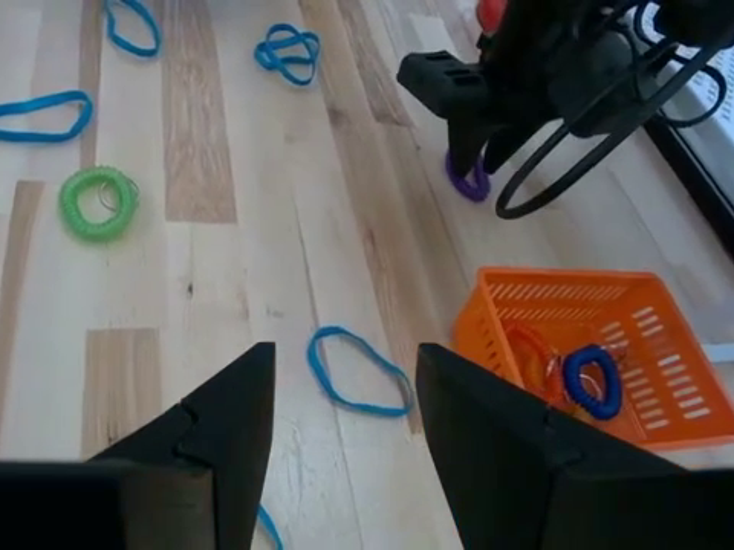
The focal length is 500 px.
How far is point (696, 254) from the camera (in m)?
0.472
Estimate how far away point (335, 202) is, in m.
0.367
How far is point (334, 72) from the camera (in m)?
0.449
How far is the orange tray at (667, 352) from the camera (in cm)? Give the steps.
Physical span ~ 17.6 cm
Opposite edges: (478, 275), (733, 405)
Span in the image = sqrt((733 - 478)**2 + (405 - 275)**2) = 286 px
Distance = focal length * physical span / span in the image = 500 * 17.6 / 286 = 30.8 cm
